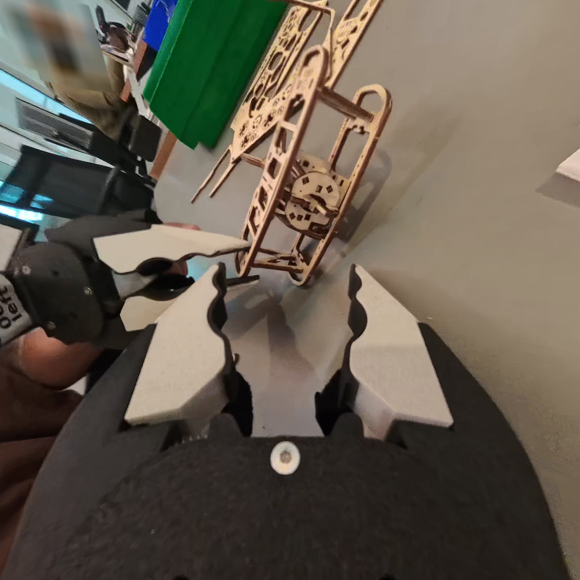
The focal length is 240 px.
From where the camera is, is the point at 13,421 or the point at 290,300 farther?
the point at 13,421

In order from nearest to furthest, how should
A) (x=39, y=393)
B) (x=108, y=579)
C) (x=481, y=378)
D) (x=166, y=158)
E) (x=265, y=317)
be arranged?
(x=108, y=579) < (x=481, y=378) < (x=265, y=317) < (x=39, y=393) < (x=166, y=158)

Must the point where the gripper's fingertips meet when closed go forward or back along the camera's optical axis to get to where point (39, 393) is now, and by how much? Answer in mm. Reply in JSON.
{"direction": "forward", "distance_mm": 167}

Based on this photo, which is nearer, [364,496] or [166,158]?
[364,496]

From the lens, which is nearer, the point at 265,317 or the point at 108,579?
the point at 108,579

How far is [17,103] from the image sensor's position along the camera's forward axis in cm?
126.1

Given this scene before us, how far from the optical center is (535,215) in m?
0.107

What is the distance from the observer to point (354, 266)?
0.431ft

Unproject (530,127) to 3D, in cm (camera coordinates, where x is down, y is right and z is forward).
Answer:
(-7.7, 11.5, 11.6)

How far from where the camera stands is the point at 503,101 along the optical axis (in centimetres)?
12.7

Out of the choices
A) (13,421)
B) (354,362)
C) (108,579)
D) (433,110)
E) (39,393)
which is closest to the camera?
(108,579)

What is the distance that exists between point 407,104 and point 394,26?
0.087 metres

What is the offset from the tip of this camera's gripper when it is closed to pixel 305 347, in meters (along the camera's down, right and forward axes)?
(0.057, 0.012, 0.025)

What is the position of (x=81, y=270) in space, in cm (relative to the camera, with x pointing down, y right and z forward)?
(-1.3, -13.9, 16.2)

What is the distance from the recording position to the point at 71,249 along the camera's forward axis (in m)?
0.158

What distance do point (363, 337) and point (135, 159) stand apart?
232.8 cm

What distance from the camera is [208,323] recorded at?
0.089 m

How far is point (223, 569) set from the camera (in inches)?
1.46

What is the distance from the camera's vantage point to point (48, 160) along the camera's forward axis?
3.940 feet

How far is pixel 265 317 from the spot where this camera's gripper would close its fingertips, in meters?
0.078

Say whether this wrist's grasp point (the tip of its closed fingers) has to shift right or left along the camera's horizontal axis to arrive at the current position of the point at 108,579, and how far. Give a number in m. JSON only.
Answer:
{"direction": "left", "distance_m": 0.026}

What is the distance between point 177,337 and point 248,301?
158 millimetres

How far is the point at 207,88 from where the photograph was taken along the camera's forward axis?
36.2cm

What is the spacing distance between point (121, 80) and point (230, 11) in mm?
1794

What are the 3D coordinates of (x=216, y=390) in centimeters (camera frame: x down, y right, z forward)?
(2.8, -2.1, 6.8)

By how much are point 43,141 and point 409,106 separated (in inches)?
227.37

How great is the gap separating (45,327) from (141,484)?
7.78 inches
